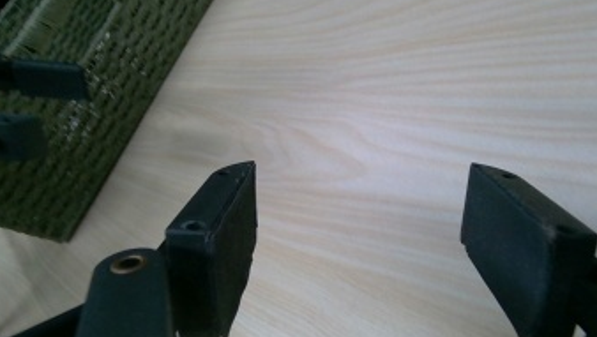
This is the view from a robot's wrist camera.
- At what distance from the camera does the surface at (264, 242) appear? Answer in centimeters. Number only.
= 22.8
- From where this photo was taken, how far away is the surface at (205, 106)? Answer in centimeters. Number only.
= 34.1
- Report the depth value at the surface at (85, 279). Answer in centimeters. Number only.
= 33.8
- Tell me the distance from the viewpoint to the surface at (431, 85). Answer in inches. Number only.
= 7.9
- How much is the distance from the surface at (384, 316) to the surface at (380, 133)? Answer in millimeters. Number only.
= 94
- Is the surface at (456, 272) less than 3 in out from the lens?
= Nope
